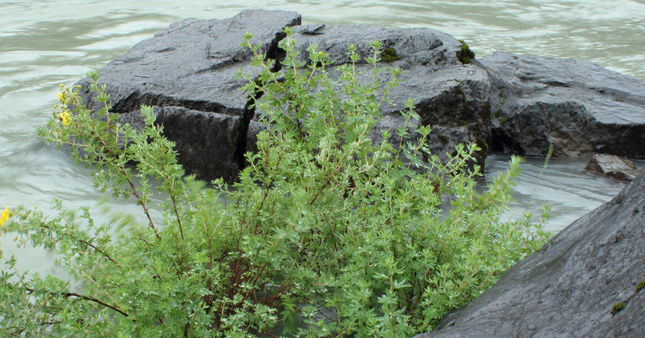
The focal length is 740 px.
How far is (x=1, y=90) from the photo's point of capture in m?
6.40

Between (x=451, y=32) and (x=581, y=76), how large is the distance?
293cm

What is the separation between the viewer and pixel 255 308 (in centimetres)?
292

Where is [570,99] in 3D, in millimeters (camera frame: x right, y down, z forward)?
(1854, -527, 5700)

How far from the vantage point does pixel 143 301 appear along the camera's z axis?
2.56 m

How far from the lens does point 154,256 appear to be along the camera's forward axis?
2756 mm

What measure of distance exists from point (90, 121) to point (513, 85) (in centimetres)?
375

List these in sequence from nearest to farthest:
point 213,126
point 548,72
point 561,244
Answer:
point 561,244
point 213,126
point 548,72

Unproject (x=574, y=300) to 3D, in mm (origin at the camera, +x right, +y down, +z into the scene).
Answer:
(741, 388, 2266)

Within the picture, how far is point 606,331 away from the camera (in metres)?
2.06

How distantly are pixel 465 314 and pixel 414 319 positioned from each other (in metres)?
0.30

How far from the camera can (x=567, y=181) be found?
5.14 meters

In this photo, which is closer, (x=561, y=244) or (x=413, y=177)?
(x=561, y=244)

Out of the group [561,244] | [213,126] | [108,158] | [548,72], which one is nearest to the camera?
[561,244]

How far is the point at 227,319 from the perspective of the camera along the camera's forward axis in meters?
2.76

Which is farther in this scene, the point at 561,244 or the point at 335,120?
the point at 335,120

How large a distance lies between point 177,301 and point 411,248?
3.08ft

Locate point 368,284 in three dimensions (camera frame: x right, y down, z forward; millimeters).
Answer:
(168, 423, 2758)

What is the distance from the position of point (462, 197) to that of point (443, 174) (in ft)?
1.54

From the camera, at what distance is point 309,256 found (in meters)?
3.00

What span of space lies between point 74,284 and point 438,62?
3151mm

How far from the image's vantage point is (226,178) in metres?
4.80

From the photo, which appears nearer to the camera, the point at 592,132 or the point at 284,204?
the point at 284,204
